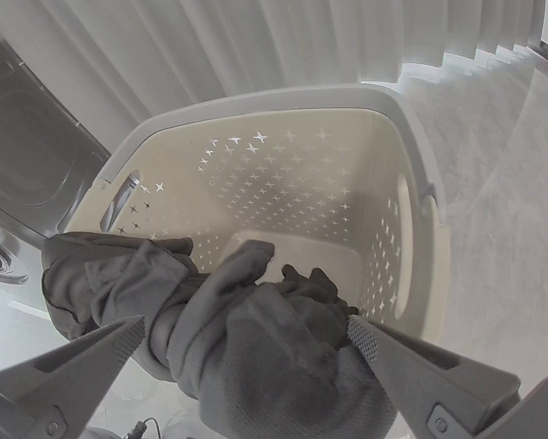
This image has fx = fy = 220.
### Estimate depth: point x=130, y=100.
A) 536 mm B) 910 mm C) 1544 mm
A

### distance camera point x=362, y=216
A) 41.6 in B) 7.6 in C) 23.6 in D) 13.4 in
D

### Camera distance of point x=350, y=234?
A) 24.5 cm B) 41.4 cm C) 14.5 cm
B

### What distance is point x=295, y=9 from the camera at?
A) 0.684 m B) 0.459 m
B

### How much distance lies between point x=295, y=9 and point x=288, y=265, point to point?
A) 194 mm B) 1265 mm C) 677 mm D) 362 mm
C

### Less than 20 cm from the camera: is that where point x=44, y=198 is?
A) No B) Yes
A

